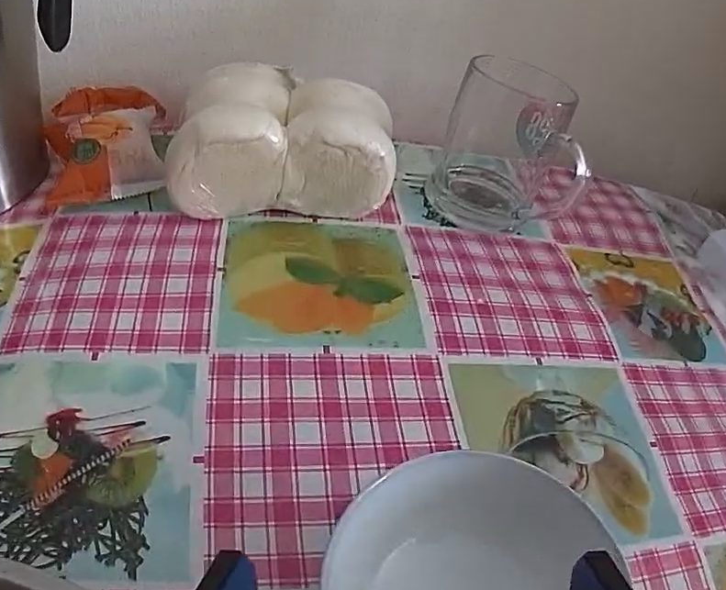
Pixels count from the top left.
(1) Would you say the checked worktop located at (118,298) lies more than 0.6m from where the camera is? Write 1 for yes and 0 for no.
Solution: 0
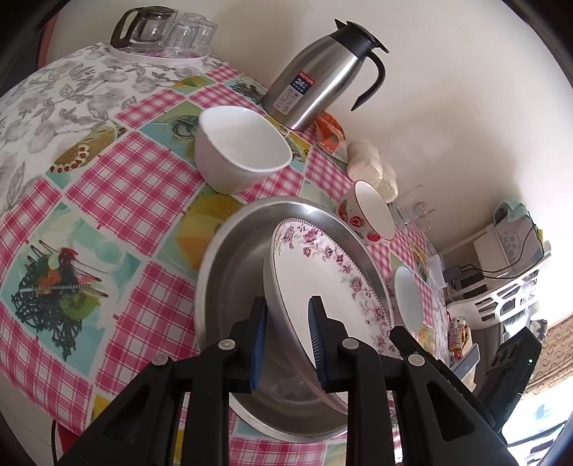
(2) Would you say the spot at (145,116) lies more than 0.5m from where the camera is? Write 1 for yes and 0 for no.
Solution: 0
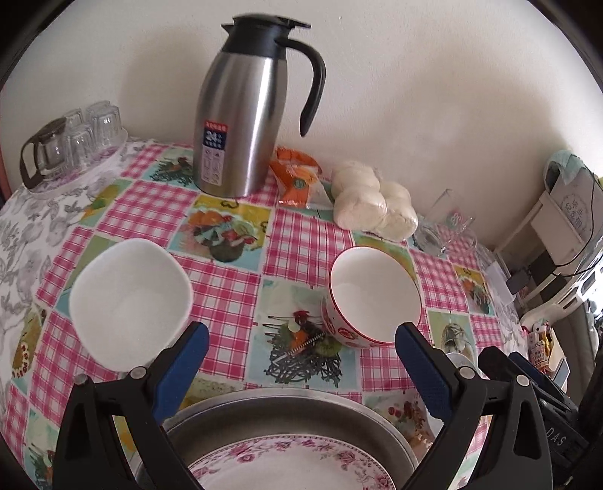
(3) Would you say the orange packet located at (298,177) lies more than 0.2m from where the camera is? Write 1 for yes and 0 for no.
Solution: 1
